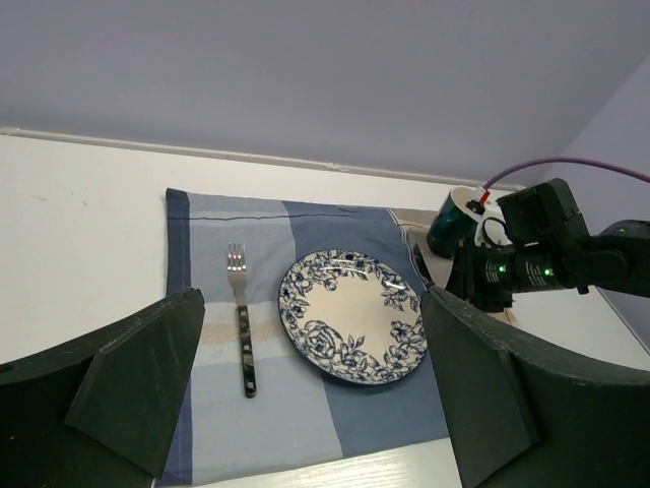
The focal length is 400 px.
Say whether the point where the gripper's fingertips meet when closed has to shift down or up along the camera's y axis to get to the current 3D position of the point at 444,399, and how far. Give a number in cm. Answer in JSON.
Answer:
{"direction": "down", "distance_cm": 3.2}

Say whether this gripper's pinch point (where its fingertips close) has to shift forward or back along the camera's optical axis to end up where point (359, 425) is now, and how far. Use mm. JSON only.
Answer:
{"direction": "forward", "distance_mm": 303}

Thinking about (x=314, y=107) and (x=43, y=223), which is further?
(x=314, y=107)

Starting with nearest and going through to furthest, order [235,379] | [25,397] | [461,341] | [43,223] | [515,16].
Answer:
[25,397] → [461,341] → [235,379] → [43,223] → [515,16]

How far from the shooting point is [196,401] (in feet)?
1.36

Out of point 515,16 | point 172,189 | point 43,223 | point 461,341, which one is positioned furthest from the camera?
point 515,16

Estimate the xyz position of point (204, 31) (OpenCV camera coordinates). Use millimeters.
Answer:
(-179, -318, 573)

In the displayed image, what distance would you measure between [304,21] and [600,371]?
25.29 inches

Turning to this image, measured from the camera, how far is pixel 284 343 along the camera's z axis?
19.36 inches

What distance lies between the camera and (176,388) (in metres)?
0.12

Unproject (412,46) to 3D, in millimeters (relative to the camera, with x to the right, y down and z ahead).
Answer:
(142, -339, 658)

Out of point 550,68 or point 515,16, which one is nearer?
point 515,16

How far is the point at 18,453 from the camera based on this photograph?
64mm

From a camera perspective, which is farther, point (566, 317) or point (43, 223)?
point (566, 317)

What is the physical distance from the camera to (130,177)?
60.5 centimetres

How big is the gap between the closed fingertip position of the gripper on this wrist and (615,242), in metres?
0.36

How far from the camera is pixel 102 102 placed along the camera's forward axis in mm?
617

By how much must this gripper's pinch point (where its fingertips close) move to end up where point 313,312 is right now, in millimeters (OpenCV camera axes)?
(-14, 68, 383)

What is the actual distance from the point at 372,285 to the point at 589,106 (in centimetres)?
65.8

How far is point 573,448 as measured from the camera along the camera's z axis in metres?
0.06

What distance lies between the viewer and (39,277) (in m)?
0.45

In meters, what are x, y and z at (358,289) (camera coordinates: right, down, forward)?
(0.044, 0.058, 0.584)

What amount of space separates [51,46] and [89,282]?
0.34 m

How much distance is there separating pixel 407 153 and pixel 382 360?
0.48 m

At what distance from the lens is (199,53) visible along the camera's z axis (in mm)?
594

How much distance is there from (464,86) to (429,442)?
0.61 m

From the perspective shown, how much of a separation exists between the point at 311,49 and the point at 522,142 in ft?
1.75
